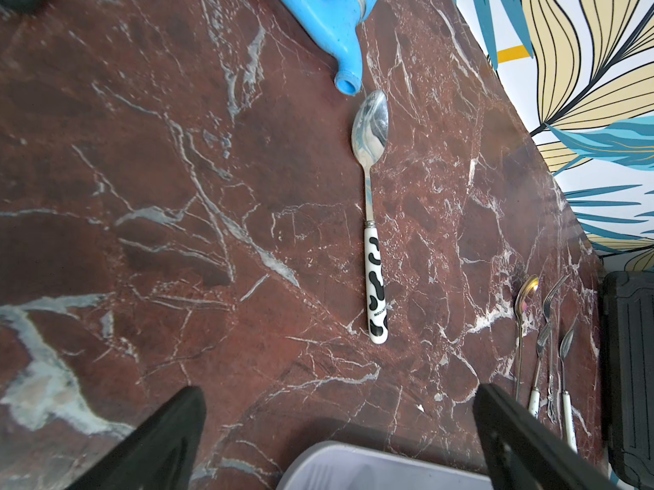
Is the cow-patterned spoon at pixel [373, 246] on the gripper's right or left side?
right

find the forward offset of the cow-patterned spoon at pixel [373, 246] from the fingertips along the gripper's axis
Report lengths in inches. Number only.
5.1

